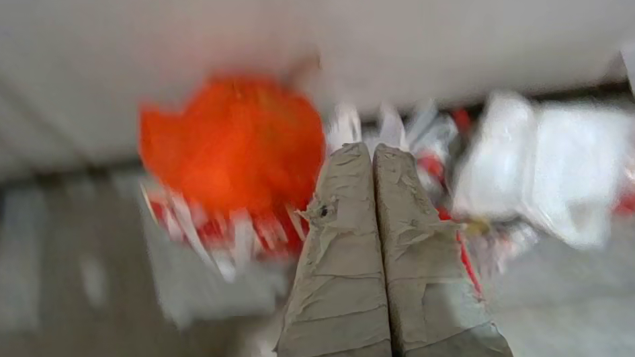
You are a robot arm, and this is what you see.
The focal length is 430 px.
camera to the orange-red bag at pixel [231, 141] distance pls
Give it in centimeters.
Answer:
About 54.7 centimeters
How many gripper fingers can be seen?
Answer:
Two.
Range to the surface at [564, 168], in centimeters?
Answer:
About 63.4 centimeters
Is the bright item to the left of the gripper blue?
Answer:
No, it's orange-red.
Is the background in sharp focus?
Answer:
No, the background is heavily blurred while the gripper fingers look much sharper.
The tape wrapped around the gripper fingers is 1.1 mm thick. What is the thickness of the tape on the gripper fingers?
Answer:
1.1 mm
